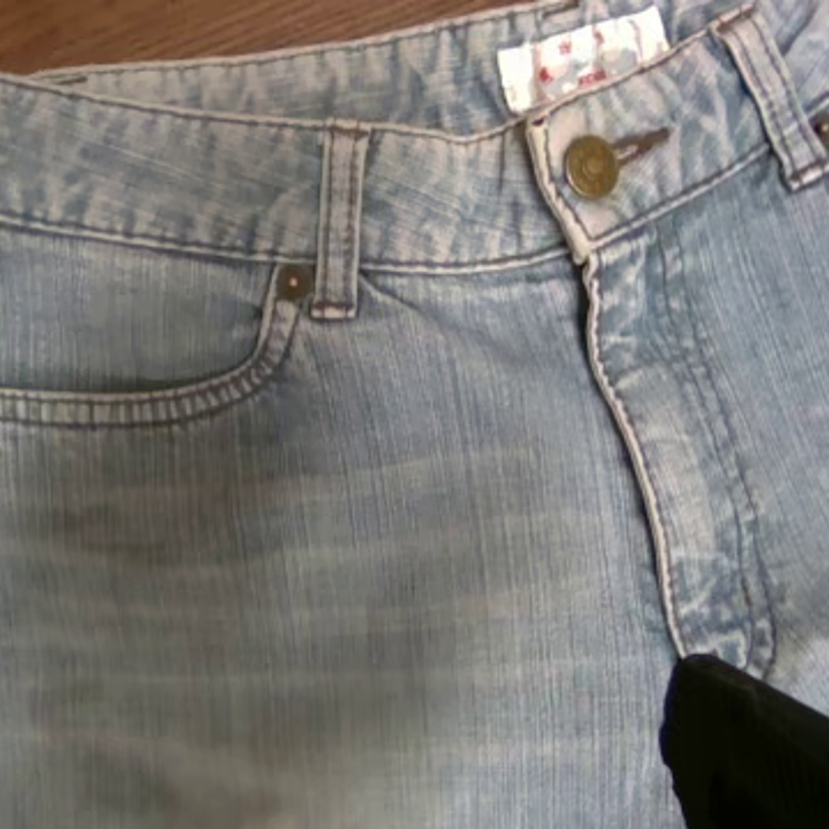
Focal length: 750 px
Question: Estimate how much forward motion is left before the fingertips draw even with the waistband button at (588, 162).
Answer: 16cm

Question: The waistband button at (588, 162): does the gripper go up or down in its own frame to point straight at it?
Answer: up

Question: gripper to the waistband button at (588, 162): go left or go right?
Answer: right

